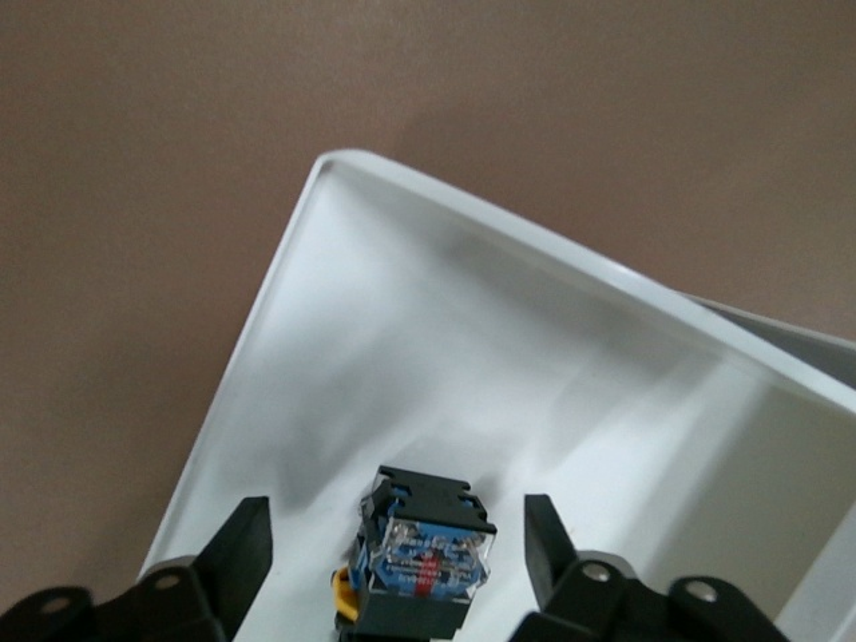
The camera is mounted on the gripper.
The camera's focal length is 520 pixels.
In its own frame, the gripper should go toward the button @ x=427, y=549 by 1 centimetre to the right and 1 centimetre down.
